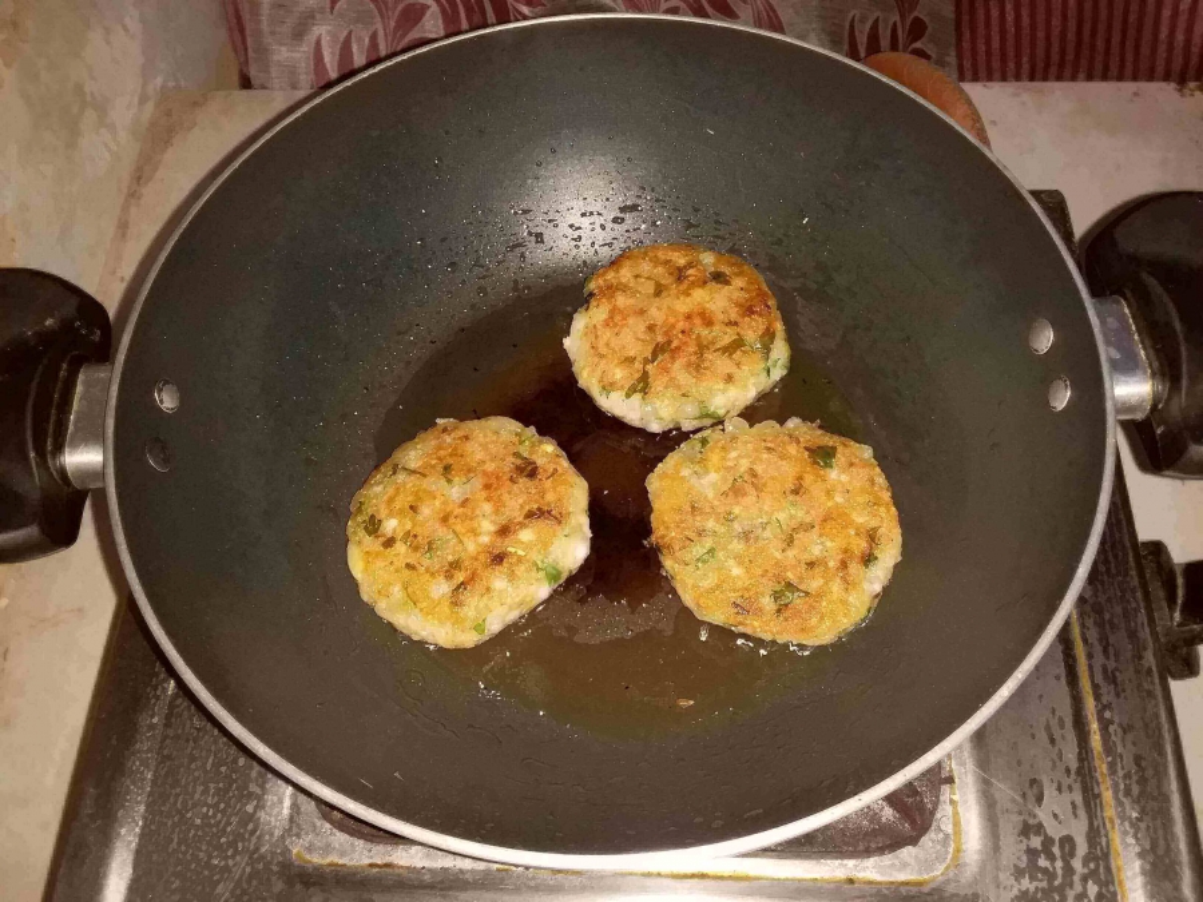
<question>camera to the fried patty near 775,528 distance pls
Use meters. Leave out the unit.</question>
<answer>0.308</answer>
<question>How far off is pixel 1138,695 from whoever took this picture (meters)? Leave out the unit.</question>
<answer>0.284</answer>
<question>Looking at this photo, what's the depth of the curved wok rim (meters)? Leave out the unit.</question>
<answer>0.236</answer>
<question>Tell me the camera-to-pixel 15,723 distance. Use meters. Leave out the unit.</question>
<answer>0.315</answer>
